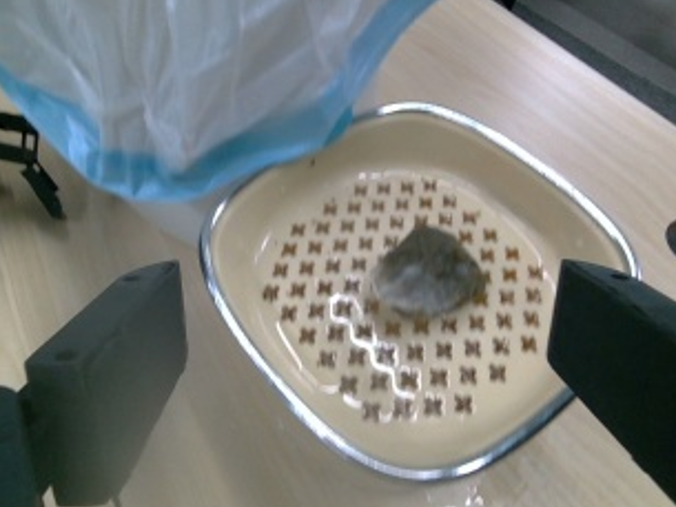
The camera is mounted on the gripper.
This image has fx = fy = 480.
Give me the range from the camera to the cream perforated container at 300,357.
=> 0.184 metres
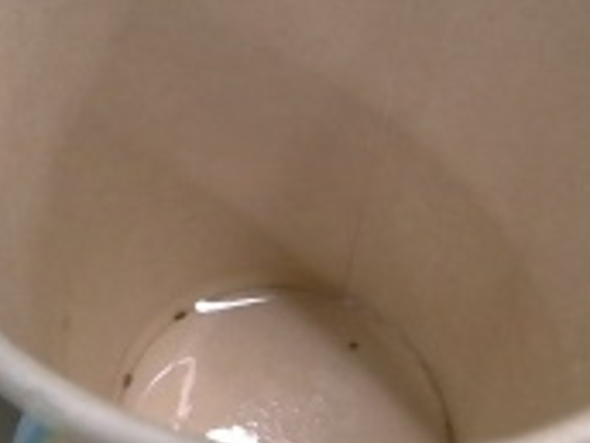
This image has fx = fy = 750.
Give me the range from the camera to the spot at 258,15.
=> 0.099 metres
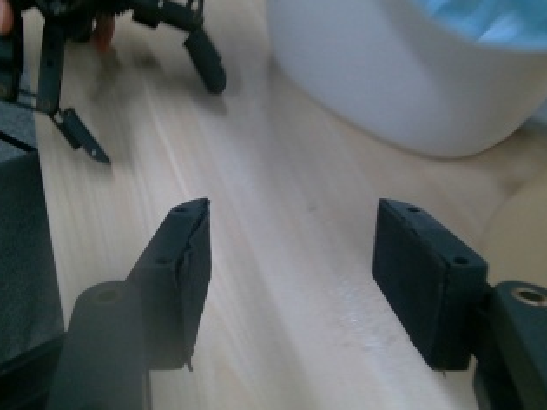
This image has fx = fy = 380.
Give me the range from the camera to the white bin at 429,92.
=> 0.188 metres
